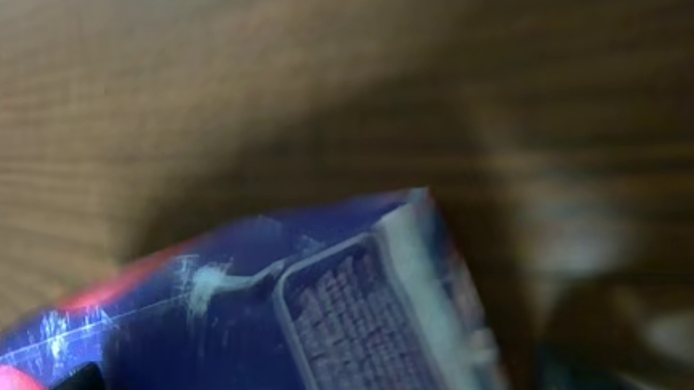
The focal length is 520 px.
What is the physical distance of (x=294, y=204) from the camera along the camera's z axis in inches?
5.22

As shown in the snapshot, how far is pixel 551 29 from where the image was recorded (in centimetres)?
9.6

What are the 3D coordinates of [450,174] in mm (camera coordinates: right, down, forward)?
(21, -4, 110)

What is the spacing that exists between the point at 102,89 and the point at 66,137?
0.097 feet

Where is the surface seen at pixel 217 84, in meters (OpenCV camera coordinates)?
(-0.035, -0.030, 0.140)

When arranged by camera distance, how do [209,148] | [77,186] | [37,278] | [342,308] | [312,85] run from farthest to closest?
[37,278]
[77,186]
[209,148]
[312,85]
[342,308]

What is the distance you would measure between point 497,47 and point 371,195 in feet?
0.133

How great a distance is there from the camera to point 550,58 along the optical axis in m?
0.097

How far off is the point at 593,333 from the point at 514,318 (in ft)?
0.047

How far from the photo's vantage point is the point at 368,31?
0.115 m

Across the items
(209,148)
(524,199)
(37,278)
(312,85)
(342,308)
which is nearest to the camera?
(342,308)

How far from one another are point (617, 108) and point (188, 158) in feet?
0.358

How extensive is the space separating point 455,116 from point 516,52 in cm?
1.6

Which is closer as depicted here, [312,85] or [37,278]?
[312,85]

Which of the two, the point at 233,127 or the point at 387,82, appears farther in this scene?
the point at 233,127

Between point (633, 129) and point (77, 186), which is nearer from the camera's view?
point (633, 129)

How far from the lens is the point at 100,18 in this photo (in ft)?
0.531

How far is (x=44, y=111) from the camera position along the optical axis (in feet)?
0.615

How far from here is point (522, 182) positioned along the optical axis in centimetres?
10.3

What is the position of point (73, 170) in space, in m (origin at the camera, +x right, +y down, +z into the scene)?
(-0.100, -0.009, 0.183)

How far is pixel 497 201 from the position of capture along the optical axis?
0.106 metres

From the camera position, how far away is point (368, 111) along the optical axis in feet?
0.387

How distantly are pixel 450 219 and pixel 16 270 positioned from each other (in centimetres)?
20.2
